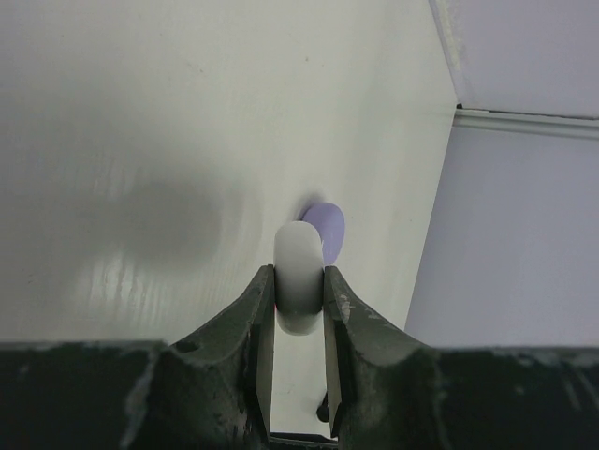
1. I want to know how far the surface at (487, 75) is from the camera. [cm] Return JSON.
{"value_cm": 57.4}
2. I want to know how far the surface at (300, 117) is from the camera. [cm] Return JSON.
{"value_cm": 21.8}
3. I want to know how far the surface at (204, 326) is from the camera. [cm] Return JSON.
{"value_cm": 8.7}
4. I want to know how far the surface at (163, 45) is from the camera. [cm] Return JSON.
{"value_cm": 12.7}
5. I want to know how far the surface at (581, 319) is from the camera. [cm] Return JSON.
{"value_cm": 66.6}
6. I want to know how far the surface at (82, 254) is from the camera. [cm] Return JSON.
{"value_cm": 11.9}
